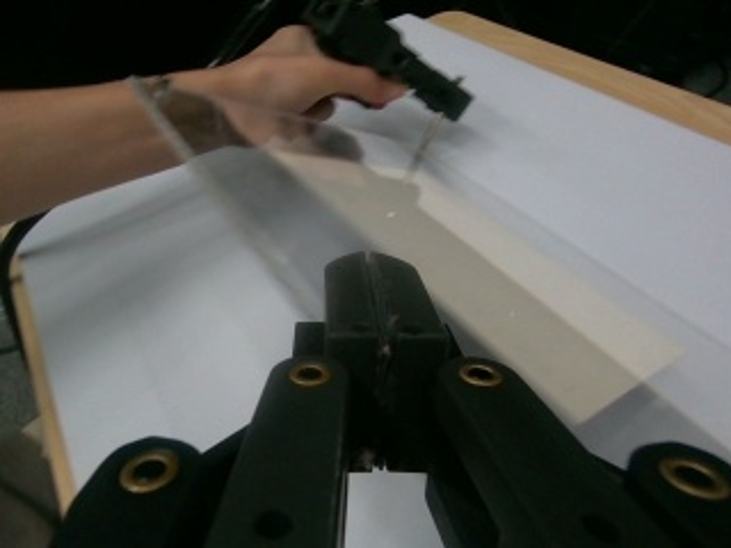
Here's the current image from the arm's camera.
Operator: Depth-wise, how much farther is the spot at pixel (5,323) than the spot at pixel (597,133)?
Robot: 0.712 metres
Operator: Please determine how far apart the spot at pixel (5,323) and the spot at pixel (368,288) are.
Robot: 1.373 metres
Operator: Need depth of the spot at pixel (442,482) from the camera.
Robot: 0.074 metres
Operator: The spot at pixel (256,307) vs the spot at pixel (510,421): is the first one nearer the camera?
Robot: nope
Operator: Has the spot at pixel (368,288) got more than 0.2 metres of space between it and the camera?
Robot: nope
